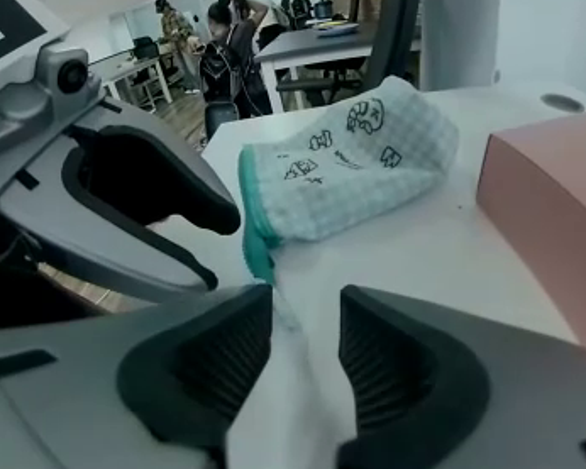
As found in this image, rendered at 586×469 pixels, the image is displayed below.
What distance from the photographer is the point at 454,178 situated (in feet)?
0.619

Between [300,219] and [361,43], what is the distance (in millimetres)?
1069

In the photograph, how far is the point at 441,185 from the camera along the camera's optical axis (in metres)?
0.188

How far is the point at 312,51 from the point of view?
0.874 metres

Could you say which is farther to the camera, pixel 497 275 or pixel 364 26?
pixel 364 26

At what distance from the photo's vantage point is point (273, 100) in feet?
3.374

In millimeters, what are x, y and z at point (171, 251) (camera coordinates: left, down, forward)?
(53, 9, 111)

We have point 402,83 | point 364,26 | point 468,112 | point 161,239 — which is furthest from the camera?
point 364,26

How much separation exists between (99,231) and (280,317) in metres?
0.102

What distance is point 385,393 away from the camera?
0.082 metres

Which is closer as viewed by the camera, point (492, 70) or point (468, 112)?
point (468, 112)

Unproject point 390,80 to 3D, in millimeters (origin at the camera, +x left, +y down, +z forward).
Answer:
(-81, -123, 173)

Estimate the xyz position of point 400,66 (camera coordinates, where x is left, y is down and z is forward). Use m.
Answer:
(-0.196, -0.294, 0.366)

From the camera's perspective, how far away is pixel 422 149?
16.6 centimetres

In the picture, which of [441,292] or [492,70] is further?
[492,70]

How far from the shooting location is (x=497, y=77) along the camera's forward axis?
34.2cm

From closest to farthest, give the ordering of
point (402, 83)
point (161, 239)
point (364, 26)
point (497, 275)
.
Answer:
point (161, 239)
point (497, 275)
point (402, 83)
point (364, 26)

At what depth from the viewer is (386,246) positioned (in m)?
0.165

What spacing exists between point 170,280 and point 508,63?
1.993ft

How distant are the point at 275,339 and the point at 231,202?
8.1cm

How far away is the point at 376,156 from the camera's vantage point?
0.647ft

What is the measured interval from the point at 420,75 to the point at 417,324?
914mm
